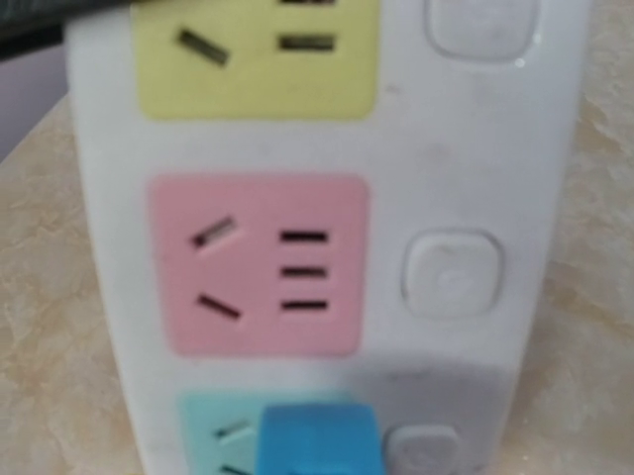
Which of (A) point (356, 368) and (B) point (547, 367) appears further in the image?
(B) point (547, 367)

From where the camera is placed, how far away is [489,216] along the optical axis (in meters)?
0.08

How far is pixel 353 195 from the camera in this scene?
0.07m

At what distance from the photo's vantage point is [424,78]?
68mm

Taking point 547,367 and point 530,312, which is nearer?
point 530,312

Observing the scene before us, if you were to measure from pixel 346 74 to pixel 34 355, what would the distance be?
352 mm

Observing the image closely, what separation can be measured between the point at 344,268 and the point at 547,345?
20.6 cm

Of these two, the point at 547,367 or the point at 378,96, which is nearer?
the point at 378,96

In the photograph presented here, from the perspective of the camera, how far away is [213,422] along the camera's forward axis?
9.2 centimetres

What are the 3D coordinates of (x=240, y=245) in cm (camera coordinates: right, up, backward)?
(-1.1, -0.1, -7.8)

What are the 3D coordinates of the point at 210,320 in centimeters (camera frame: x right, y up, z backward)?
(-1.7, -1.4, -8.3)

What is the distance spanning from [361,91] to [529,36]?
0.084ft

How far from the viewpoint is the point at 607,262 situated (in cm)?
25.3

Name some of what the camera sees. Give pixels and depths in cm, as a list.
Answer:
- green socket (212, 430): 9.3 cm
- tan table (40, 326): 34.4 cm
- white button (452, 275): 8.0 cm
- white power strip (475, 129): 7.1 cm
- yellow socket (258, 59): 6.6 cm
- pink socket (259, 266): 7.9 cm

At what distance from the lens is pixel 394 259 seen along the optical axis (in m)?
0.08

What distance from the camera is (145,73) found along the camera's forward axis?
0.07 meters

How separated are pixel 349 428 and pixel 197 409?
34mm

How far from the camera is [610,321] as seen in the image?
0.24 m
